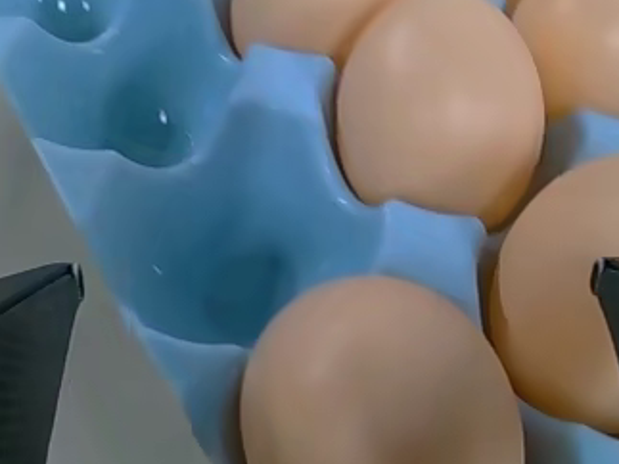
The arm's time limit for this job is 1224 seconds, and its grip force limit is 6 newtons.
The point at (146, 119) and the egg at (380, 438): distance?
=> 10.5cm
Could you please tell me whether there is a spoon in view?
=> No, there isn't.
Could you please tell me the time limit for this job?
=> 1224 seconds.
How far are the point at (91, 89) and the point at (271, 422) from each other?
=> 9.8cm
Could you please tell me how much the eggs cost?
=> I'm sorry, but the photo doesn't show what the eggs cost.
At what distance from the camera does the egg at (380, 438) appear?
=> 10.4cm
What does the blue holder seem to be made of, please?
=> It seems to be made of smooth, shiny plastic.
